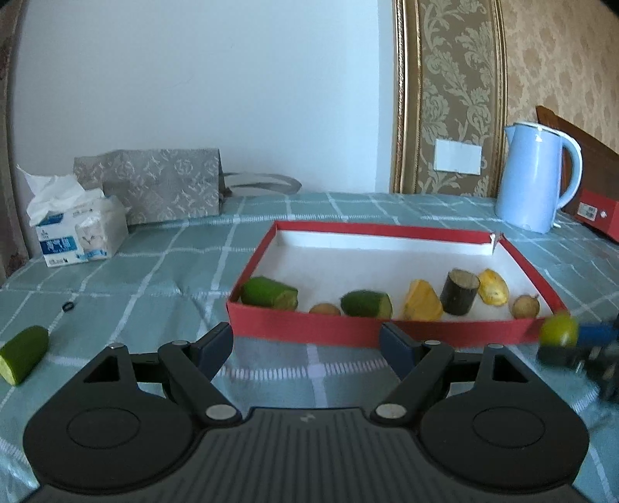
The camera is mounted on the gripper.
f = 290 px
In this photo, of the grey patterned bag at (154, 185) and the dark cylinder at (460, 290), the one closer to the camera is the dark cylinder.
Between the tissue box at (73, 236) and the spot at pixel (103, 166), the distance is 16 cm.
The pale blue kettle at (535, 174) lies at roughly 45 cm from the camera.
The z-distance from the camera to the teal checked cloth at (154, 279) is 31 cm.
